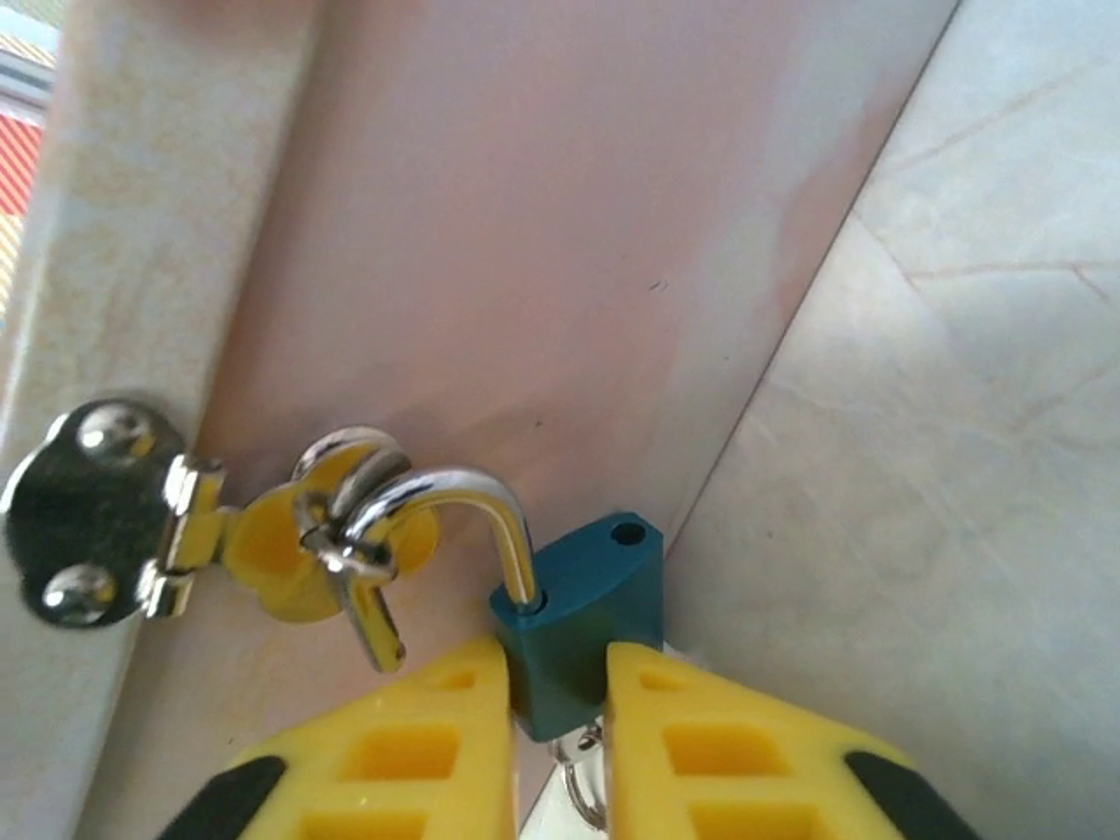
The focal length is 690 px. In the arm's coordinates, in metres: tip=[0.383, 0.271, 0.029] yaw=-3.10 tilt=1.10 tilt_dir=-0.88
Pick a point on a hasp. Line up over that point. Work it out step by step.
Hasp: pixel (105, 508)
Spot straight below the gripper: (562, 681)
Gap right in the picture ≈ 0.003 m
Gap up in the picture ≈ 0.016 m
Picture right, in the arm's axes = (cos(yaw), sin(yaw)) = (cos(-3.10), sin(-3.10)) = (-0.999, -0.042)
Picture up, in the arm's axes = (-sin(yaw), cos(yaw)) = (0.042, -0.999)
Move = gap right × picture right + gap up × picture up = 0.003 × (-0.999, -0.042) + 0.016 × (0.042, -0.999) = (-0.002, -0.016) m
Goal = tip + move = (0.383, 0.271) + (-0.002, -0.016) = (0.381, 0.255) m
Length of the move = √((-0.002)² + (-0.016)²) = 0.016 m
Lined up before moving (within 0.02 m)? 0.016 < 0.02, so yes
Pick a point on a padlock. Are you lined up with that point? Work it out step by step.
Padlock: pixel (587, 604)
Spot straight below the gripper: (562, 681)
Gap right in the picture ≈ 0.010 m
Gap up in the picture ≈ 0.009 m
Picture right, in the arm's axes = (cos(yaw), sin(yaw)) = (cos(-3.10), sin(-3.10)) = (-0.999, -0.042)
Picture up, in the arm's axes = (-sin(yaw), cos(yaw)) = (0.042, -0.999)
Move = gap right × picture right + gap up × picture up = 0.010 × (-0.999, -0.042) + 0.009 × (0.042, -0.999) = (-0.010, -0.009) m
Goal = tip + move = (0.383, 0.271) + (-0.010, -0.009) = (0.373, 0.262) m
Length of the move = √((-0.010)² + (-0.009)²) = 0.013 m
Lined up (within 0.02 m)? 0.013 < 0.02, so yes
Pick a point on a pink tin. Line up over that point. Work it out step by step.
Pink tin: pixel (525, 228)
Spot straight below the gripper: (562, 681)
Gap right in the picture ≈ 0.026 m, after correcting for the viewing angle (in raw pixels, the point is left of the landing spot)
Gap up in the picture ≈ 0.047 m
Picture right, in the arm's axes = (cos(yaw), sin(yaw)) = (cos(-3.10), sin(-3.10)) = (-0.999, -0.042)
Picture up, in the arm's axes = (-sin(yaw), cos(yaw)) = (0.042, -0.999)
Move = gap right × picture right + gap up × picture up = 0.026 × (-0.999, -0.042) + 0.047 × (0.042, -0.999) = (-0.024, -0.048) m
Goal = tip + move = (0.383, 0.271) + (-0.024, -0.048) = (0.359, 0.223) m
Length of the move = √((-0.024)² + (-0.048)²) = 0.054 m
Lined up before moving (within 0.02 m)? 0.054 ≥ 0.02, so no
